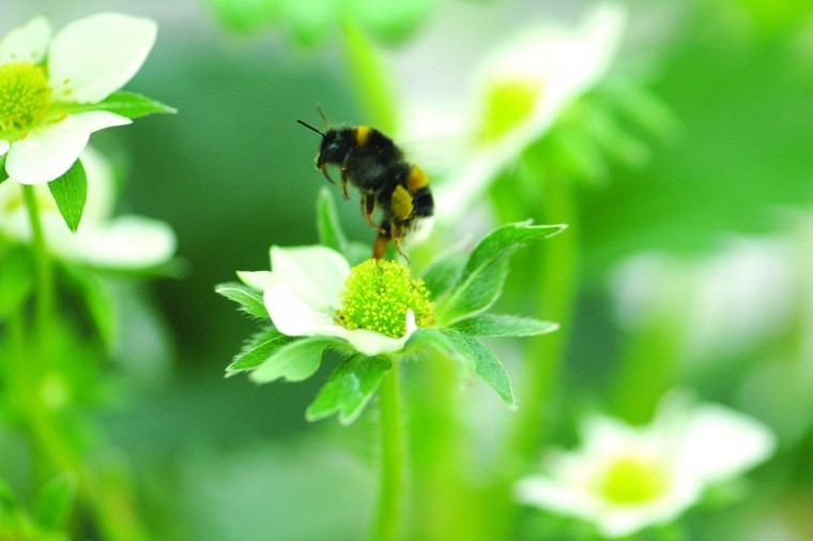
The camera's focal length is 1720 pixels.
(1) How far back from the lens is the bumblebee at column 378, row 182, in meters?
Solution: 0.171m.
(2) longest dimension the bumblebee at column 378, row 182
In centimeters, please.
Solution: 1.6cm.
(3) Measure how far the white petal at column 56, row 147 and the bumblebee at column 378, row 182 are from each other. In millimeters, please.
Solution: 32mm.
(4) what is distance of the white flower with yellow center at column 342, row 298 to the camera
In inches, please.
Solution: 6.3in.
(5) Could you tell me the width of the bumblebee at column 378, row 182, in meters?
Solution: 0.007m.
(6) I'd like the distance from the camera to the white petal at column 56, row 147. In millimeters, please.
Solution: 158mm.
